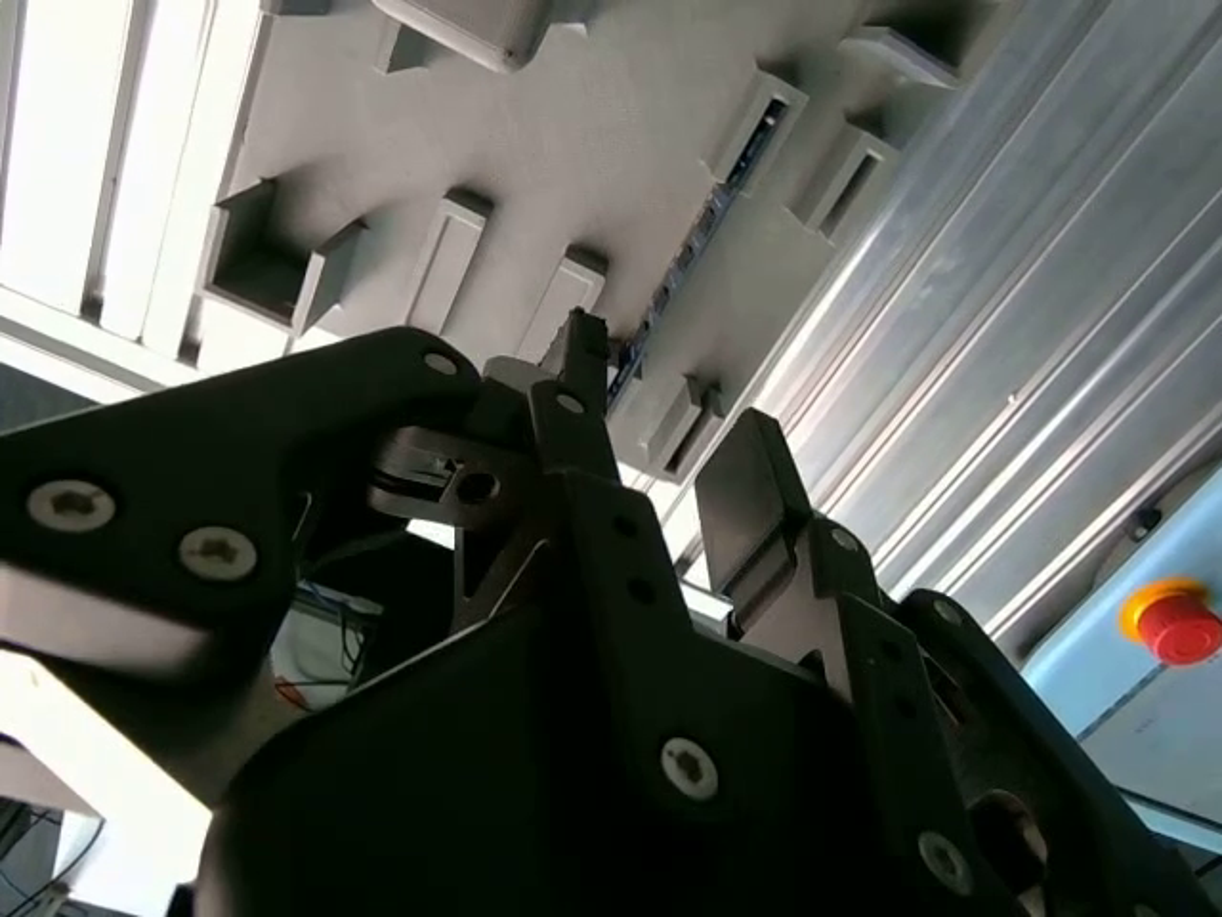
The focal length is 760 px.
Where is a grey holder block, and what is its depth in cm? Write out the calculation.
Pixel: (291, 287)
Edges: (211, 223), (345, 288)
Span in pixels = √((345 - 211)² + (288 - 223)²) = 149 px
Real span ≈ 5.1 cm
Distance = focal length · real span / span in pixels = 760 · 5.1 / 149 = 26.0 cm
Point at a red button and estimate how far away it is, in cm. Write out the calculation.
Pixel: (1180, 631)
Edges: (1179, 595), (1179, 663)
Span in pixels = 663 - 595 = 68 px
Real span ≈ 2.9 cm
Distance = focal length · real span / span in pixels = 760 · 2.9 / 68 = 32.4 cm
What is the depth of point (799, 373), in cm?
31.2
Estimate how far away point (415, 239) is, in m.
0.281
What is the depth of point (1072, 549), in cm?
35.4
